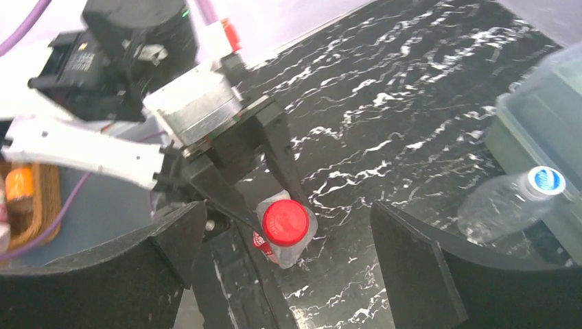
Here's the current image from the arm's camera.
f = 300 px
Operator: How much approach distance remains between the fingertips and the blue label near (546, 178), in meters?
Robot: around 0.097m
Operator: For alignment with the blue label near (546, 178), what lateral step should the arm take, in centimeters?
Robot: right by 26.0cm
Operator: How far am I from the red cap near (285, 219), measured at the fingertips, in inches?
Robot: around 2.0in
